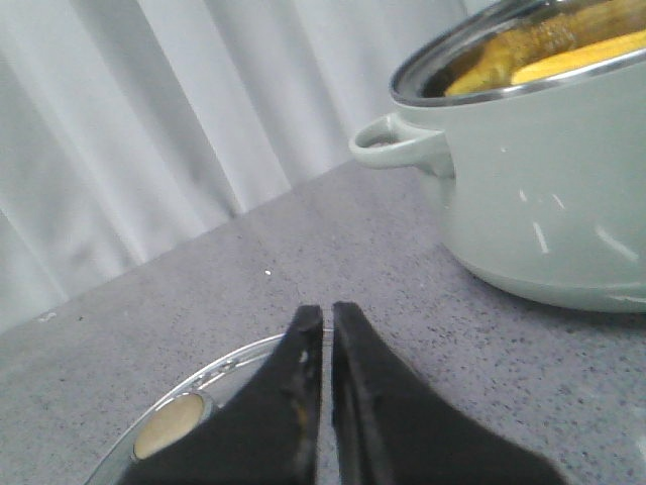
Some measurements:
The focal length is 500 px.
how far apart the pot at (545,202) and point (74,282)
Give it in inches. Straight line: 26.5in.
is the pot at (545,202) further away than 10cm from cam yes
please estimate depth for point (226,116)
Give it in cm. It's about 64.4cm away.
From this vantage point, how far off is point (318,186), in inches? Close to 25.9in.
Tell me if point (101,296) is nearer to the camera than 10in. no
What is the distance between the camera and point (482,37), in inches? Its depth is about 14.7in.
